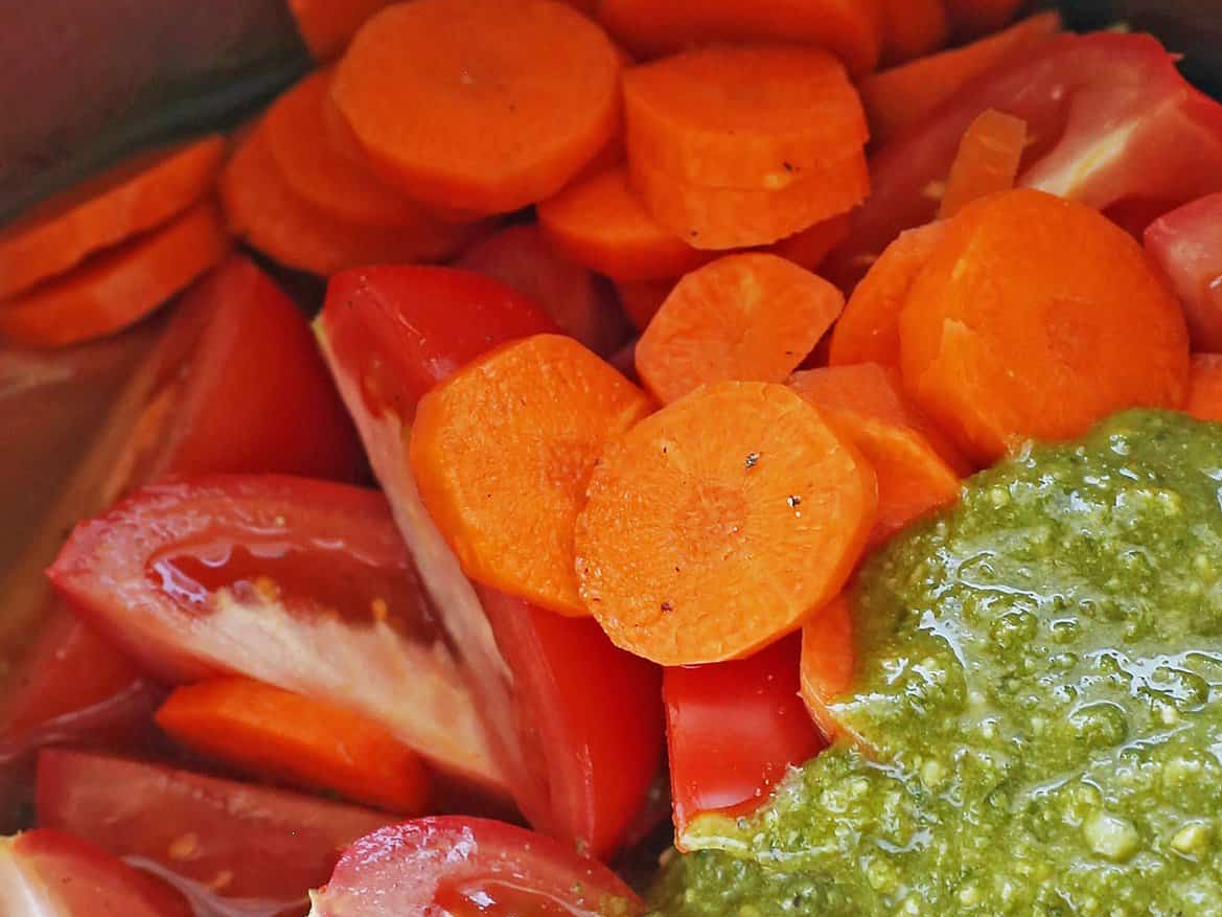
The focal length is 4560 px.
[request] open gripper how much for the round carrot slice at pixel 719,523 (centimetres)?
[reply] Approximately 3.3 cm.
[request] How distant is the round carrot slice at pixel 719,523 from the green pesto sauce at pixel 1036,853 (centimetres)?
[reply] Best guess: 5.3 cm.
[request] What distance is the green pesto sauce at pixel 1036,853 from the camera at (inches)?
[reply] Depth: 18.4 in.
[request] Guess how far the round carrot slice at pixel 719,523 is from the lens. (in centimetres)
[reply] Depth: 49.2 cm.
